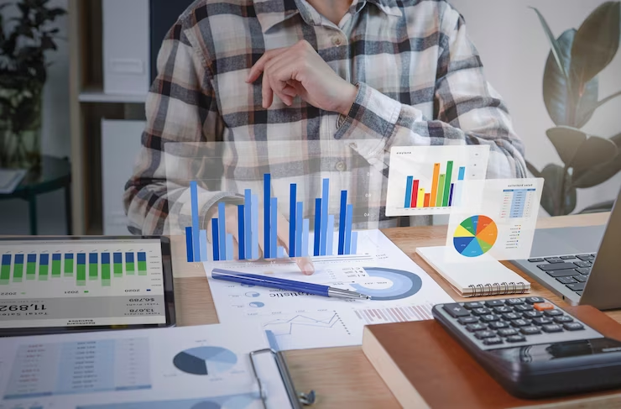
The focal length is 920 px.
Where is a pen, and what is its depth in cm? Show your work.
Pixel: (285, 284)
Edges: (211, 272), (369, 297)
Size in the image = sqrt((369 - 211)**2 + (297 - 272)**2) = 160 px
True size ~ 14.4 cm
Distance = focal length * true size / size in the image = 920 * 14.4 / 160 = 82.8 cm
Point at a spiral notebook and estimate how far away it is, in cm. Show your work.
Pixel: (475, 275)
Edges: (416, 253), (529, 291)
Size in the image = sqrt((529 - 416)**2 + (291 - 253)**2) = 119 px
True size ~ 11.3 cm
Distance = focal length * true size / size in the image = 920 * 11.3 / 119 = 87.4 cm
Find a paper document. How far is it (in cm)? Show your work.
Pixel: (326, 312)
Edges: (216, 307), (438, 285)
Size in the image = sqrt((438 - 216)**2 + (307 - 285)**2) = 223 px
True size ~ 19.6 cm
Distance = focal length * true size / size in the image = 920 * 19.6 / 223 = 80.9 cm
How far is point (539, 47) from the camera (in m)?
1.285
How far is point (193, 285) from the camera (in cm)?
82.8
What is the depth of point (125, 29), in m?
1.117
